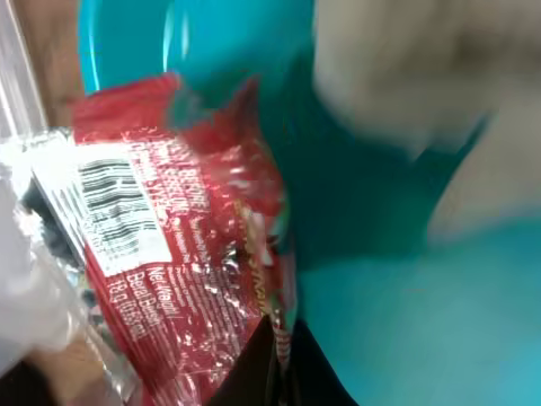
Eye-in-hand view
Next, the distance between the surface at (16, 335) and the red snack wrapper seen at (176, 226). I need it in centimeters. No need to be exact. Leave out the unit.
16
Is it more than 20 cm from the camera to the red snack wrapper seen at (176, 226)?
no
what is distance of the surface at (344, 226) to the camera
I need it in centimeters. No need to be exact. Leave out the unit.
10
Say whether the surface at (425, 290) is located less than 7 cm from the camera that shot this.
no
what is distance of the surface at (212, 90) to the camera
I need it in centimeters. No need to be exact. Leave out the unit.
10
